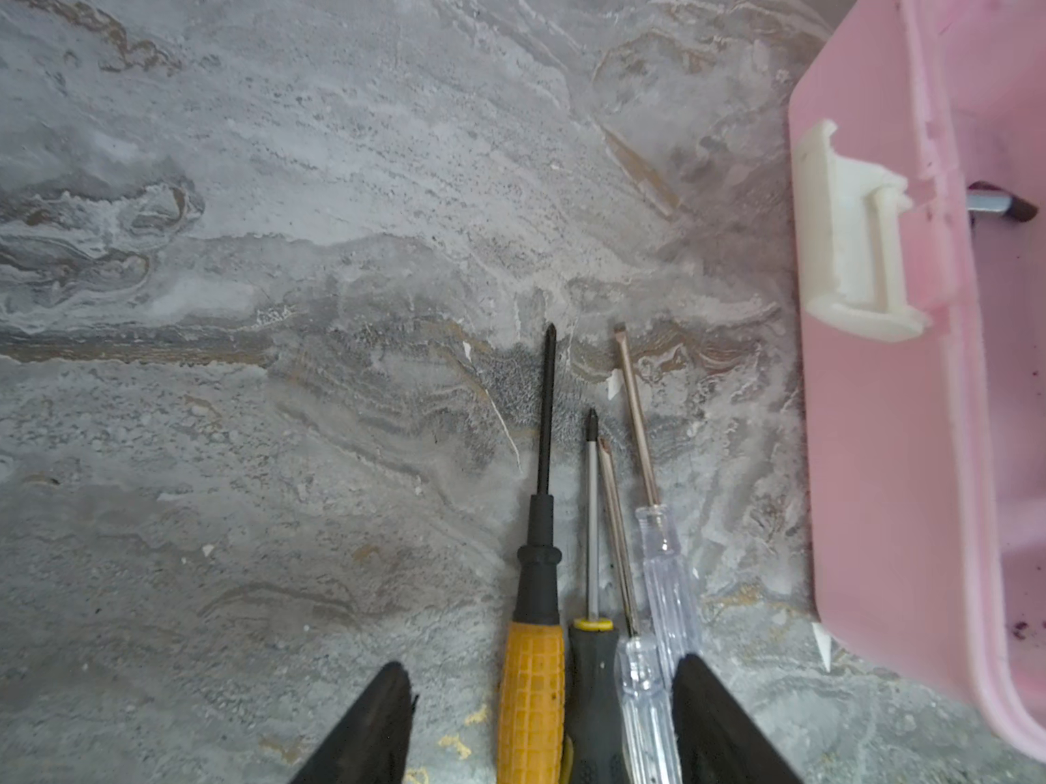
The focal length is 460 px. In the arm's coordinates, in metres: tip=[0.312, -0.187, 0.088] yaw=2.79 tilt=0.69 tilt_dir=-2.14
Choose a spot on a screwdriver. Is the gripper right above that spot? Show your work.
Screwdriver: pixel (529, 743)
Spot straight below the gripper: (500, 615)
Offset right in the picture ≈ 0.008 m
Offset up in the picture ≈ -0.032 m
Picture right, in the arm's axes = (cos(yaw), sin(yaw)) = (cos(2.79), sin(2.79)) = (-0.939, 0.344)
Picture up, in the arm's axes = (-sin(yaw), cos(yaw)) = (-0.344, -0.939)
Move = offset right * picture right + offset up * picture up = 0.008 * (-0.939, 0.344) + (-0.032) * (-0.344, -0.939) = (0.003, 0.033) m
Goal = tip + move = (0.312, -0.187) + (0.003, 0.033) = (0.315, -0.154) m
Distance to move = sqrt(0.003^2 + 0.033^2) = 0.033 m
Lined up (within 0.02 m)? 0.033 >= 0.02, so no
